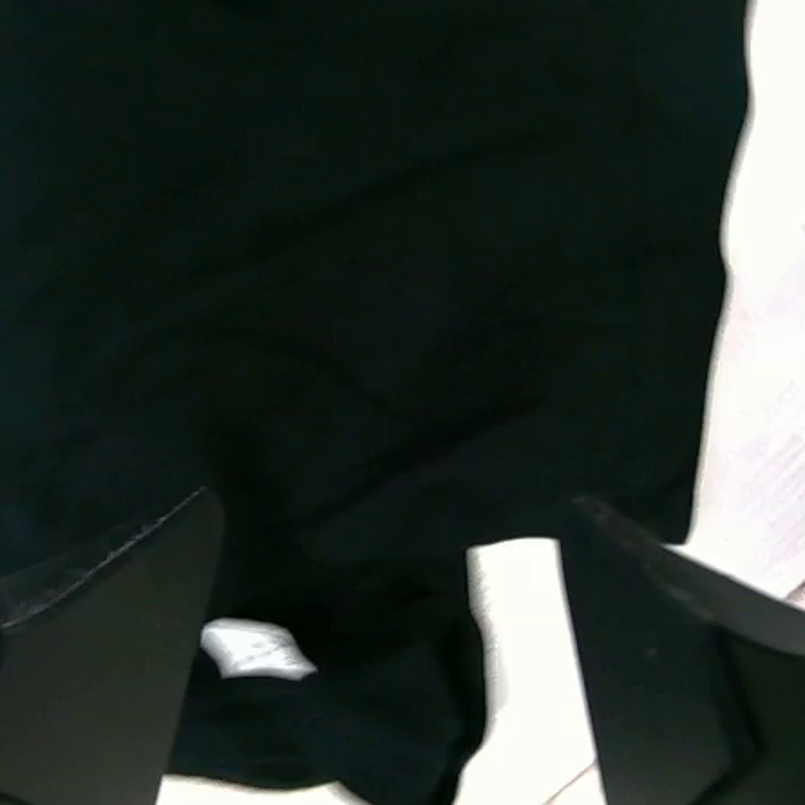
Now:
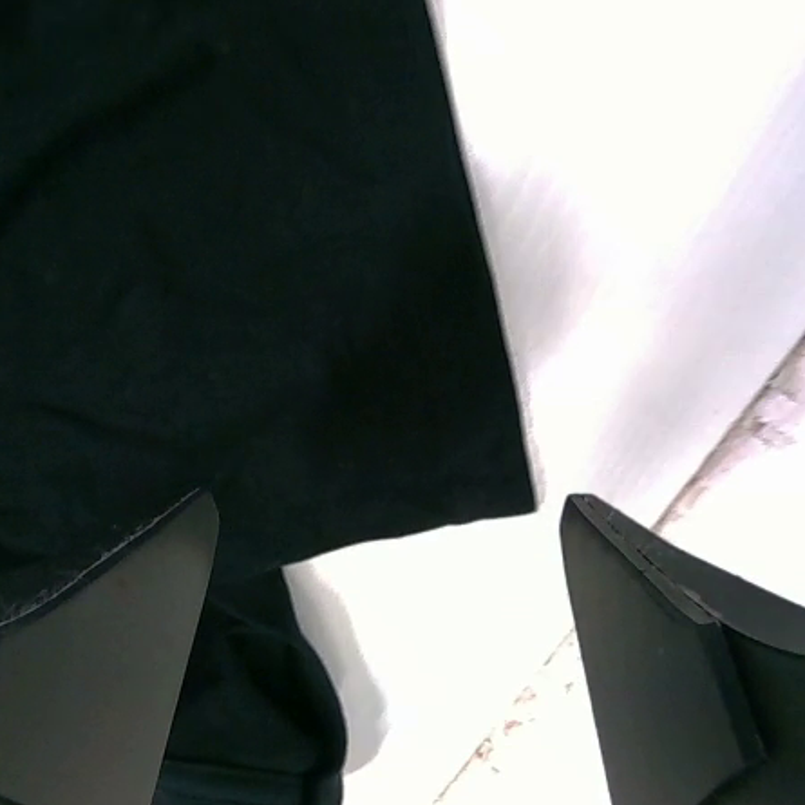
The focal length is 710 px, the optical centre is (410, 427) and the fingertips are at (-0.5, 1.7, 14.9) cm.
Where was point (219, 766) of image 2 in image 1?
[387, 724]
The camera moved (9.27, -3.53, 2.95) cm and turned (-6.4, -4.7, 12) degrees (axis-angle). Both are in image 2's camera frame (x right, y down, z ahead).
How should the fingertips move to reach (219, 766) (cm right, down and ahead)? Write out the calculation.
Match in image 1: (387, 724)
Lens distortion: small
Corrected for the turn = (387, 724) rotated by (6.4, 4.7, -12) degrees = (497, 629)
Disparity in x = 497 - 219 = 278 px
Pixels from centre = 497 - 410 = 87 px
Depth = (focal length * move right - pixels from centre * move ahead) / disparity = (710 * 9.27 - 87 * 2.95) / 278 = (6581.7 - 256.65) / 278 = 6325.05 / 278 = 22.8 cm
Right of the camera: about -6.2 cm
Down from the camera: about 11.0 cm
From the fingertips = (right, down, depth) - fingertips = (-6.2, 11.0, 22.8) - (-0.5, 1.7, 14.9) = (-5.7, 9.3, 7.9) cm
Is that point where the fingertips would close? no
